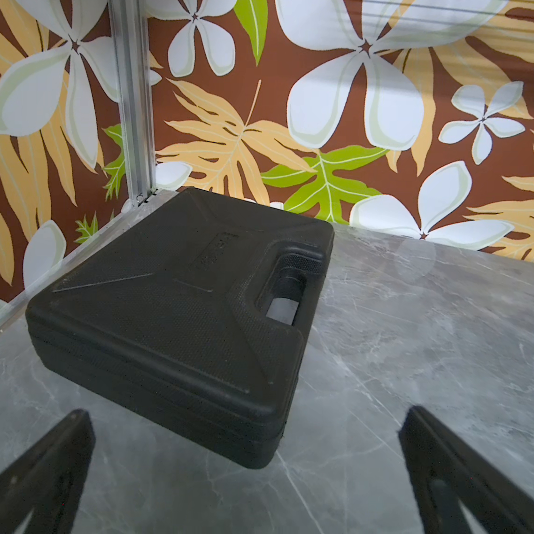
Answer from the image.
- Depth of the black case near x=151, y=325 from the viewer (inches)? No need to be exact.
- The camera is 8 in from the black case near x=151, y=325.
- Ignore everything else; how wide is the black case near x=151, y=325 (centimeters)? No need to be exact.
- My estimate is 18 cm.
